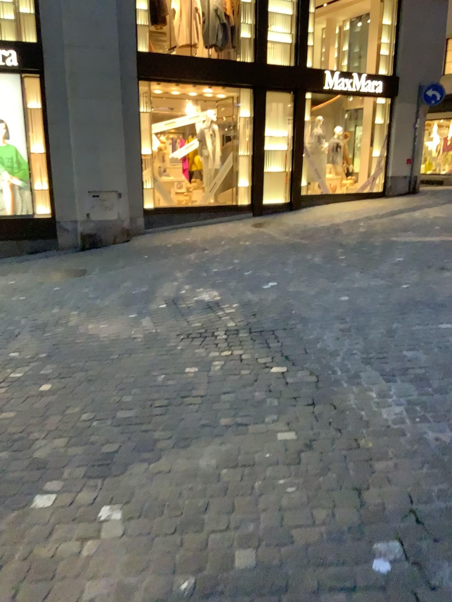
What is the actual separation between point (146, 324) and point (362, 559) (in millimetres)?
3380

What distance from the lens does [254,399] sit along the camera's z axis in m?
2.97

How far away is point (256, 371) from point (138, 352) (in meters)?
1.08

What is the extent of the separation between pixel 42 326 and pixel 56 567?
349cm

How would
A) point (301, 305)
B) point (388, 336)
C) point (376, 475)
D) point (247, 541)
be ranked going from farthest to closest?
point (301, 305) > point (388, 336) > point (376, 475) > point (247, 541)

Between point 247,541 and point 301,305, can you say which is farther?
point 301,305

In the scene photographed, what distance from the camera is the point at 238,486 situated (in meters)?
2.14

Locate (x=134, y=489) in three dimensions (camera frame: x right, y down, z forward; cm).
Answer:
(-39, 84, 217)

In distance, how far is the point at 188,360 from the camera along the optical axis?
148 inches

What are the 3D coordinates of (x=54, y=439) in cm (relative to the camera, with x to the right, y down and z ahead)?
(-91, 77, 266)

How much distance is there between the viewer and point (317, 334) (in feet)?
13.4

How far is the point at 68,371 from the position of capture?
12.1 ft

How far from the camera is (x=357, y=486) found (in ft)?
6.83

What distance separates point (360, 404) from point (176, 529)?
1332 millimetres

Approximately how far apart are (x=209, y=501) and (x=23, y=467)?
38.0 inches

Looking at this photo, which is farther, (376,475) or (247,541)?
(376,475)

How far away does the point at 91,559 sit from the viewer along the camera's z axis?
5.80ft

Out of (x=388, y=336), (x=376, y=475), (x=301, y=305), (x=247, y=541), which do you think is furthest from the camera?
(x=301, y=305)

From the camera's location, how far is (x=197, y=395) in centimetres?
310

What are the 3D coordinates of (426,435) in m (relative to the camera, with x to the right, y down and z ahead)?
(0.98, 0.69, 2.44)

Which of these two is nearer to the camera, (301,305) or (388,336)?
(388,336)

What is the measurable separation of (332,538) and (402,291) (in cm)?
361

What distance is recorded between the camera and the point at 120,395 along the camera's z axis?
3.20 meters
